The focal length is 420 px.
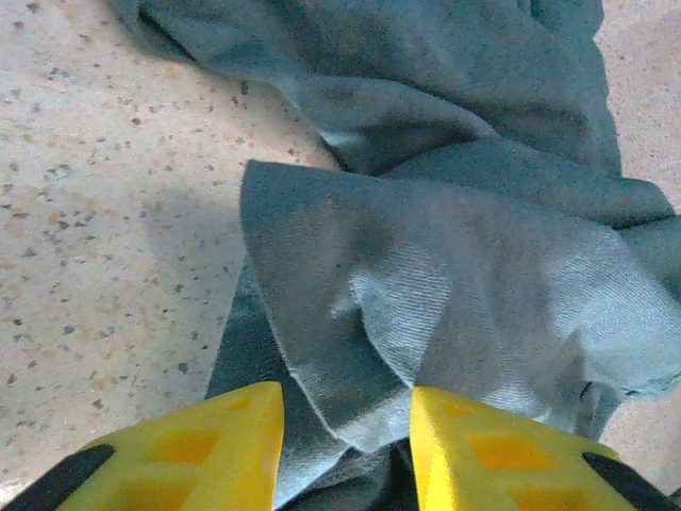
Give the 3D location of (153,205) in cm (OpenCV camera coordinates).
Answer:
(-6.3, -1.6, 13.9)

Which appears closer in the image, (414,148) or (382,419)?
(382,419)

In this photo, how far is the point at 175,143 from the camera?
14.2 cm

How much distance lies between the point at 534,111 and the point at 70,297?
17.9 cm

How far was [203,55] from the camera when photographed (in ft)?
0.453

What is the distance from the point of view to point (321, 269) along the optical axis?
91 millimetres

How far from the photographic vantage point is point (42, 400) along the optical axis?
4.88 inches

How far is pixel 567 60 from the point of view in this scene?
0.156 metres

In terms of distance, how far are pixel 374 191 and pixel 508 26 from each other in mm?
106

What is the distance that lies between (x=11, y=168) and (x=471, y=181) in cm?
13.9

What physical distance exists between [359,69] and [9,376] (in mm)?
152

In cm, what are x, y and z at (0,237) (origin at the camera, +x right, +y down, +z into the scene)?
(-9.7, -0.5, 11.6)

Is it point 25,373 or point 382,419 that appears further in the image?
point 25,373

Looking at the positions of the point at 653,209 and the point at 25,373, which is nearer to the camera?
the point at 25,373

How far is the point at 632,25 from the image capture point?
34.0cm

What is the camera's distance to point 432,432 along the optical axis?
0.071 m

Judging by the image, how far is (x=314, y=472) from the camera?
0.111 m

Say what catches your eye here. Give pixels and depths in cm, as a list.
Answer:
- t-shirt (447,266): 9.4 cm
